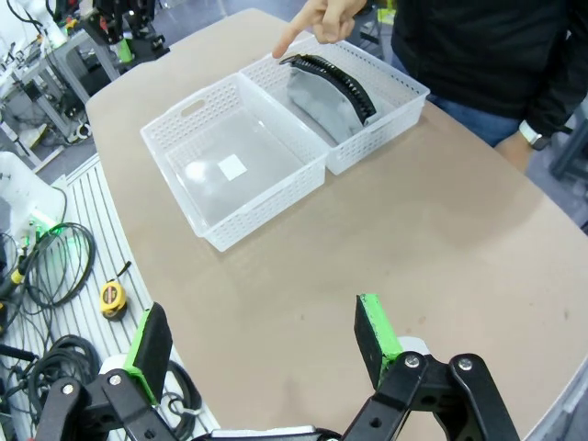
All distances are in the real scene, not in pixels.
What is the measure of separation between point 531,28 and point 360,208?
39.2 cm

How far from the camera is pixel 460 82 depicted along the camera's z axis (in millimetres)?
483

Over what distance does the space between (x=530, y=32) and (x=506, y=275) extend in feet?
1.148

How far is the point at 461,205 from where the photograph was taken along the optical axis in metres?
0.450

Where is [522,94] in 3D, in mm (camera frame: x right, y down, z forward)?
(389, -227, 431)

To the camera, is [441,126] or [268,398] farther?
[441,126]

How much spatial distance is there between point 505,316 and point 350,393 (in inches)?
8.57

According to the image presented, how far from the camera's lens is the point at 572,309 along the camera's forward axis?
311 millimetres

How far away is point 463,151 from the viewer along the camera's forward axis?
0.490 meters

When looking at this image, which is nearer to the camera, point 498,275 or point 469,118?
point 498,275

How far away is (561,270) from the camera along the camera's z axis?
34.4 centimetres

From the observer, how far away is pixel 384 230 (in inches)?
18.71

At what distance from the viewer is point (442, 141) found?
516 mm

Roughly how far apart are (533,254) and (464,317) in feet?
0.443

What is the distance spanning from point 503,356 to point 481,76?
42.4 cm

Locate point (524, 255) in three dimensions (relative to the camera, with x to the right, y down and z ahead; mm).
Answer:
(318, 35, 376)

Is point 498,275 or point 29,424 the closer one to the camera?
point 498,275

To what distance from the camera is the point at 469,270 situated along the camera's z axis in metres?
0.400

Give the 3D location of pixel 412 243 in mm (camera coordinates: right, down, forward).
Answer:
(175, 19, 452)

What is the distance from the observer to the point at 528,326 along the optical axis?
33.0cm

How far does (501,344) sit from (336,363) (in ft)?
0.683
